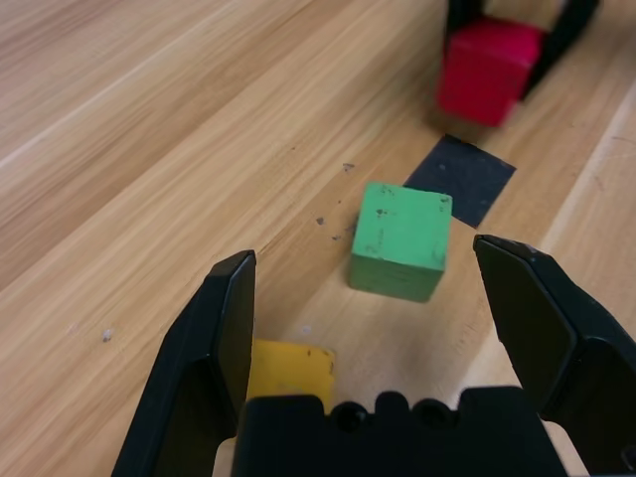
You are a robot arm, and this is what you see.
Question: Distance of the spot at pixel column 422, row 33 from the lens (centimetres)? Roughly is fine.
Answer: 29 cm

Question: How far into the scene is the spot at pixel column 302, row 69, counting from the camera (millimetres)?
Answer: 282 mm

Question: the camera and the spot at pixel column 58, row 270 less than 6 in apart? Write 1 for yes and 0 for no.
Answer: 0

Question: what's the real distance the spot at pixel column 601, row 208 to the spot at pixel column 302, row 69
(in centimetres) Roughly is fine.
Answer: 21 cm

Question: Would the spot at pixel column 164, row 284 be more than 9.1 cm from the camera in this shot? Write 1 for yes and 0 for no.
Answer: 1

